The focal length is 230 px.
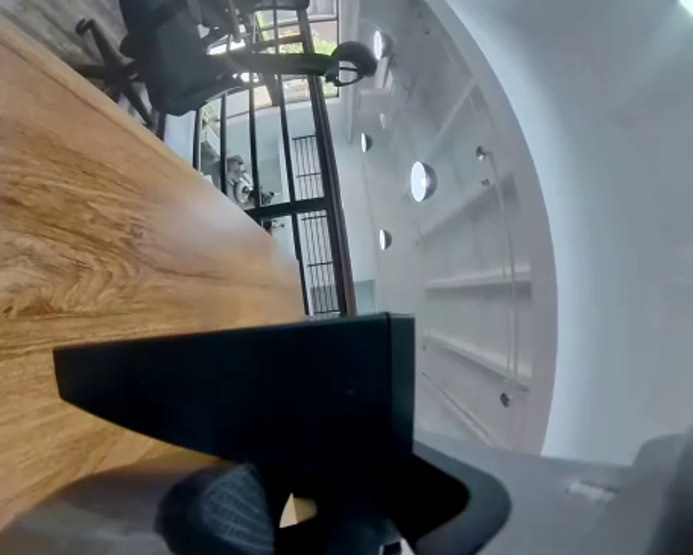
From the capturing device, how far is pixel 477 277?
12.988ft

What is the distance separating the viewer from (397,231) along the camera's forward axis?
5943 millimetres

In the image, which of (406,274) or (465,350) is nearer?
(465,350)

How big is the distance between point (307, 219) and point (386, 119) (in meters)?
2.907

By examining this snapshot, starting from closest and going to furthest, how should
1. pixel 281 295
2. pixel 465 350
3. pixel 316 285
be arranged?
pixel 281 295
pixel 465 350
pixel 316 285

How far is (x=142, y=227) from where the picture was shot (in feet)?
0.511

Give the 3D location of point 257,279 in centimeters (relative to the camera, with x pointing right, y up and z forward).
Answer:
(-17.7, -0.1, 43.9)

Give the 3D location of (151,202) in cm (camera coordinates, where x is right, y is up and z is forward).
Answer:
(-17.8, 7.6, 16.9)

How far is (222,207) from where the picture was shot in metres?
0.325

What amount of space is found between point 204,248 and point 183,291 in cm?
7.6

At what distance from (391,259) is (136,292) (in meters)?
6.056

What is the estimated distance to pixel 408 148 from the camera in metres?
4.838

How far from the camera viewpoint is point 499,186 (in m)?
2.957

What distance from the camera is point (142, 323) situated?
141mm

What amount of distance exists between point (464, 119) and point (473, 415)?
5.251 metres

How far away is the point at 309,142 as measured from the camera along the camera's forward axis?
6.182 metres

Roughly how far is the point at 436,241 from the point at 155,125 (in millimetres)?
5347

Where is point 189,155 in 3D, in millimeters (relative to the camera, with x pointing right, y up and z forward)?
(-969, 808, 1207)

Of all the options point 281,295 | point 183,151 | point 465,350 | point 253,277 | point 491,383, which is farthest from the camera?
point 465,350

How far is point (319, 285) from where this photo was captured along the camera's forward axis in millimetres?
5833

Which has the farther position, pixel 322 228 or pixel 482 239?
pixel 322 228

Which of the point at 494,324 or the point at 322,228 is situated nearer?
the point at 494,324

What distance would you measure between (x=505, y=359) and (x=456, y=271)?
208.3 centimetres
